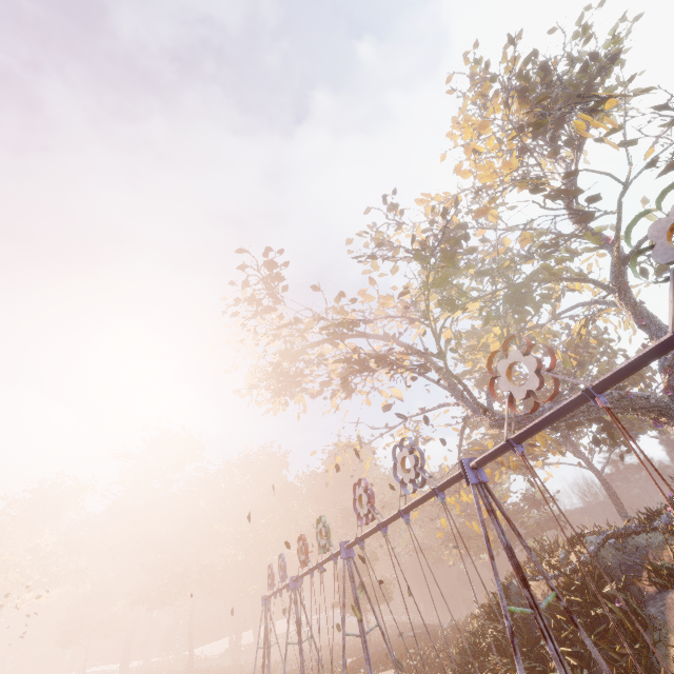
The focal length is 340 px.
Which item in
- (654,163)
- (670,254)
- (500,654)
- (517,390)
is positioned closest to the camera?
(670,254)

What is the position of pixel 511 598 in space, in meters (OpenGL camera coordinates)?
(6.42, -9.65, -12.42)

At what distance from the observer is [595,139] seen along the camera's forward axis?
15953 millimetres

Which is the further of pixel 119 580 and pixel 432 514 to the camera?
pixel 119 580

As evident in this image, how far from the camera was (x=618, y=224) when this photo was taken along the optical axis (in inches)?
634

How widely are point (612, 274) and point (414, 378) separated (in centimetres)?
1266

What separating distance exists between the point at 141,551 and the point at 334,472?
108 feet

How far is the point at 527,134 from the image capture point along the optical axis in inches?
859

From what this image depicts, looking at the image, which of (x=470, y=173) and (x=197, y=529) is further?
(x=197, y=529)

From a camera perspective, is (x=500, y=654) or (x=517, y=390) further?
(x=500, y=654)

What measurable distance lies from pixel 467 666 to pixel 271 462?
228 ft

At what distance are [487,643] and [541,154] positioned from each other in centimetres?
3046

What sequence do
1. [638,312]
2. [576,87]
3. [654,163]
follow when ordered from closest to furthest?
[654,163] → [638,312] → [576,87]

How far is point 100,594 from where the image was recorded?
56.0m

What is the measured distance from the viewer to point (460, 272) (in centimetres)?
1794

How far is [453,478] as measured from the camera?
6117 millimetres

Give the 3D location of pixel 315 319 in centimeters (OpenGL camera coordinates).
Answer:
(-164, 132, -2564)

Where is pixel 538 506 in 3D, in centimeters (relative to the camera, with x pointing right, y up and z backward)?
(2513, -2107, -4200)

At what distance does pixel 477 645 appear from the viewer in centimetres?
1266

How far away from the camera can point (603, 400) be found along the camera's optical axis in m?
4.05

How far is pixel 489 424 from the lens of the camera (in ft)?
61.4

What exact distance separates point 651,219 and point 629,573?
886 inches

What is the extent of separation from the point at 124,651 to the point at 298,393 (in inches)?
2484
